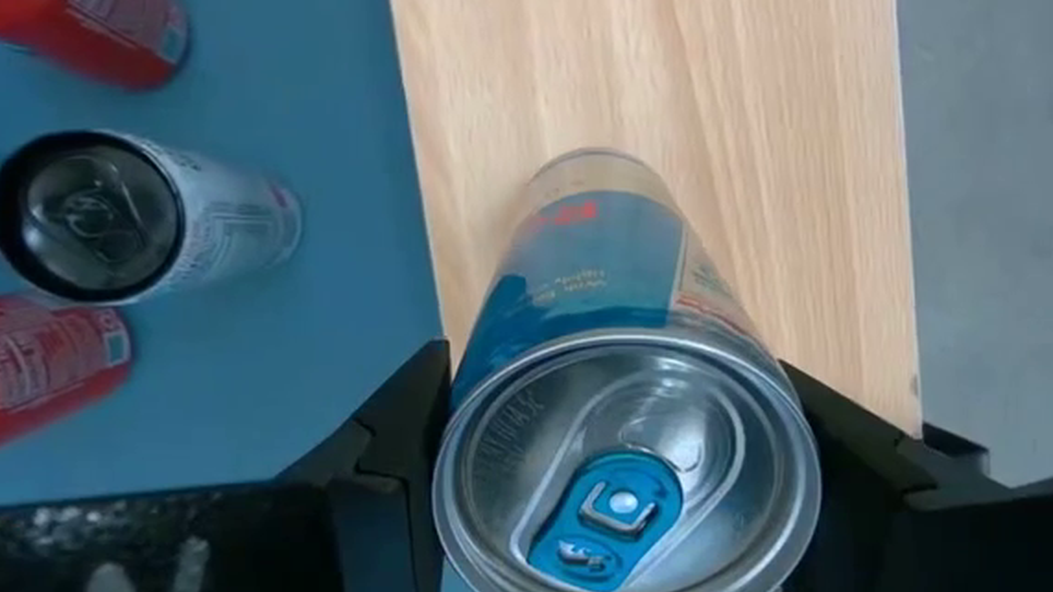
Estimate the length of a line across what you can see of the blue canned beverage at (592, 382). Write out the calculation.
Actual size ~ 4.4 cm
Opposite edges: (454, 382), (788, 382)
Apparent size = 788 - 454 = 334 px
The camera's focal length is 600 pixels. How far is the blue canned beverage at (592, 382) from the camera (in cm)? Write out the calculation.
Distance = focal length * actual size / apparent size = 600 * 4.4 / 334 = 7.9 cm
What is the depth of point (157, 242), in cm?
19.3
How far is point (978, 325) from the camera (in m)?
1.381
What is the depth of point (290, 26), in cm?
33.5
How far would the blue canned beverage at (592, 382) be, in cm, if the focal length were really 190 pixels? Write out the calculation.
Distance = focal length * actual size / apparent size = 190 * 4.4 / 334 = 2.5 cm
